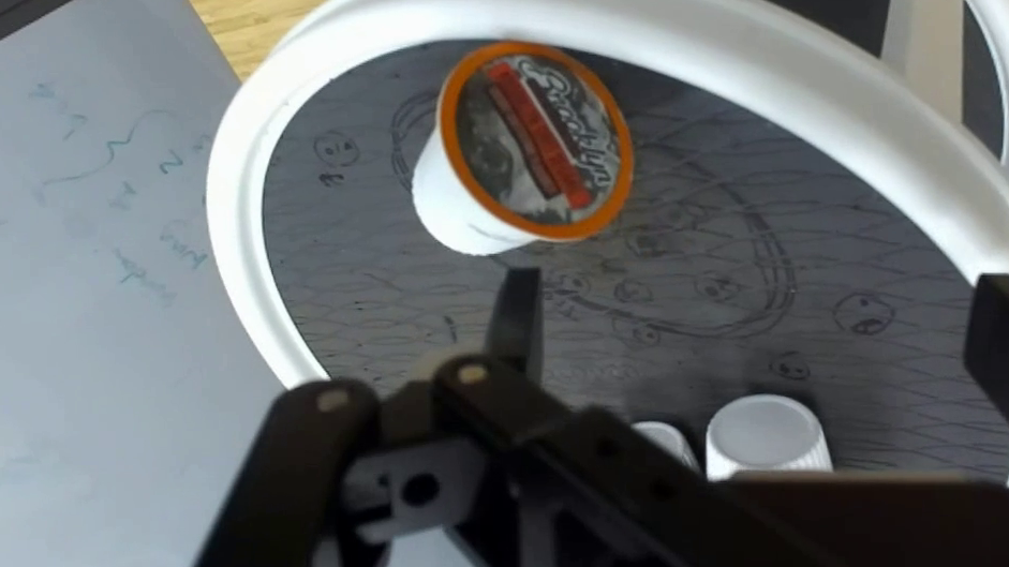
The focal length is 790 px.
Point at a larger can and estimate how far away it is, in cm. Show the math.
Position in the image: (768, 429)
Opposite edges: (705, 440), (822, 430)
Span in the image = sqrt((822 - 705)^2 + (440 - 430)^2) = 117 px
True span ≈ 3.6 cm
Depth = focal length * true span / span in the image = 790 * 3.6 / 117 = 24.3 cm
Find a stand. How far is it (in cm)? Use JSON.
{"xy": [677, 17], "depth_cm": 18.1}
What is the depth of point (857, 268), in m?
0.214
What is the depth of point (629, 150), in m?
0.208
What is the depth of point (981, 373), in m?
0.155
